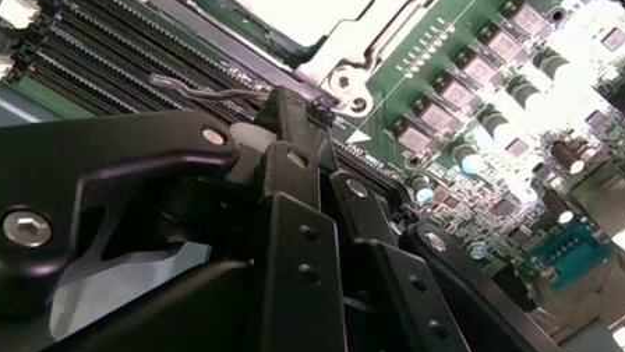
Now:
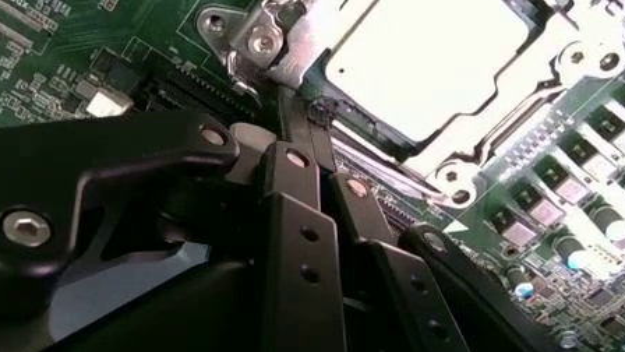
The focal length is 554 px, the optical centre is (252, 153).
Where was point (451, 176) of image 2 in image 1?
[343, 82]
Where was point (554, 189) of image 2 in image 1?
[441, 94]
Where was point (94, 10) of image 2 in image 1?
out of view
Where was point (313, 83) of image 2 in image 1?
out of view
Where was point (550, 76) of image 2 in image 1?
out of view
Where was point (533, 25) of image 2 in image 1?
out of view
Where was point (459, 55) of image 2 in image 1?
out of view
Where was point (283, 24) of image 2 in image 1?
out of view
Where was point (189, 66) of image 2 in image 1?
out of view
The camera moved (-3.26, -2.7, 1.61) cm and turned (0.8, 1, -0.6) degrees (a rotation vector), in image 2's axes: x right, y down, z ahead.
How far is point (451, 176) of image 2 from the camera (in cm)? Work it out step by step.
Same point in image 1: (343, 82)
Lens distortion: small
Corrected for the turn = (343, 82) rotated by (-0.8, -1, 0.6) degrees = (334, 91)
Shift in x = 334 - 451 = -117 px
Pixels from centre = 334 - 252 = 82 px
Depth = (focal length × move right - pixels from centre × move ahead) / shift = (554 × (-3.26) - 82 × 1.61) / (-117) = (-1806.04 - 132.02) / (-117) = -1938.06 / (-117) = 16.6 cm
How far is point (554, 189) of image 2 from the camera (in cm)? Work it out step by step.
Same point in image 1: (441, 94)
Lens distortion: small
Corrected for the turn = (441, 94) rotated by (-0.8, -1, 0.6) degrees = (431, 104)
Shift in x = 431 - 554 = -123 px
Pixels from centre = 431 - 252 = 179 px
Depth = (focal length × move right - pixels from centre × move ahead) / shift = (554 × (-3.26) - 179 × 1.61) / (-123) = (-1806.04 - 288.19) / (-123) = -2094.23 / (-123) = 17.0 cm
